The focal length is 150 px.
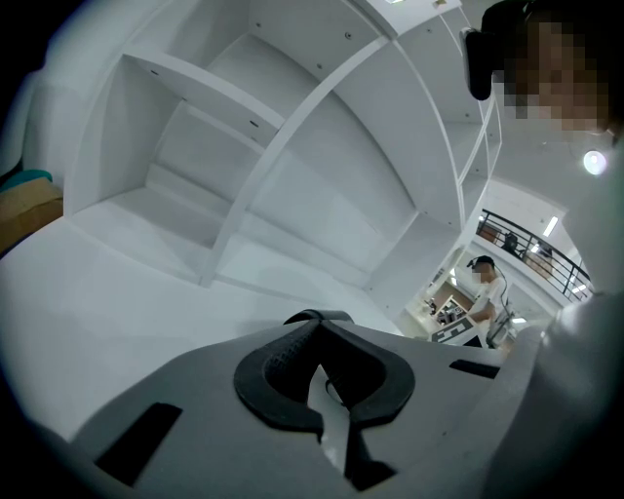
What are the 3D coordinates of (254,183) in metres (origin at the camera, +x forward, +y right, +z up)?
(0.162, -0.070, 0.078)

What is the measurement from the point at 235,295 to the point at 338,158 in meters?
0.454

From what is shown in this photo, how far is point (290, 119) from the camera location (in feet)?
0.451

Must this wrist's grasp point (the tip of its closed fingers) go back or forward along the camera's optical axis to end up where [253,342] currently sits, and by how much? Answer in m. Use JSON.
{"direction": "back", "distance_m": 0.038}

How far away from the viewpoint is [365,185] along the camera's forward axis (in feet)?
1.599

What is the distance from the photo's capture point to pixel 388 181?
51.2 cm

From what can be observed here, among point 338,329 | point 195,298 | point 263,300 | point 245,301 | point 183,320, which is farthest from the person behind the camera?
point 263,300

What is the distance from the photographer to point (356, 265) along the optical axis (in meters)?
0.659

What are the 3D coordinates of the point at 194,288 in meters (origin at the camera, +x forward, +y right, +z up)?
(0.183, -0.180, -0.061)

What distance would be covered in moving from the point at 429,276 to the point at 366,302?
0.294 metres

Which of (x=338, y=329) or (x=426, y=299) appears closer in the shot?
(x=338, y=329)

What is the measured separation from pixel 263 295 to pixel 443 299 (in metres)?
6.328

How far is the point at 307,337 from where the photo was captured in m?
0.092

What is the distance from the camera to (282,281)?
1.133 ft

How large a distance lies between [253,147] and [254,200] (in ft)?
0.462

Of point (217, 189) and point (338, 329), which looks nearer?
point (338, 329)

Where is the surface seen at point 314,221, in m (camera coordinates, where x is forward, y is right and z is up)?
(0.483, 0.002, 0.089)

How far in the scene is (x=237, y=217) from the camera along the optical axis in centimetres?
17.4

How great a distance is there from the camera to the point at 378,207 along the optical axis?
0.553 meters

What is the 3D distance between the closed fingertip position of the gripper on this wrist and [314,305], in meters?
0.256

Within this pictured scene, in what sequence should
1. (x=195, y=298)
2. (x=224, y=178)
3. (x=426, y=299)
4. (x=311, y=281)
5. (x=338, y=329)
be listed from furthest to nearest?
(x=426, y=299) > (x=311, y=281) > (x=224, y=178) > (x=195, y=298) > (x=338, y=329)

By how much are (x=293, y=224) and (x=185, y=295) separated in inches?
13.74

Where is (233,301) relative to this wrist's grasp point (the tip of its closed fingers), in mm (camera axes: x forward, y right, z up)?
(107, -139, -34)

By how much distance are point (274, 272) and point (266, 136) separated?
0.935 feet

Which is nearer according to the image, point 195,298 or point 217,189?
point 195,298

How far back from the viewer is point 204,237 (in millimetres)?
275

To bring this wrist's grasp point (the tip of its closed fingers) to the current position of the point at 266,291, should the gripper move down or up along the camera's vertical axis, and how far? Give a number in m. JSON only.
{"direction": "down", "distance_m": 0.035}
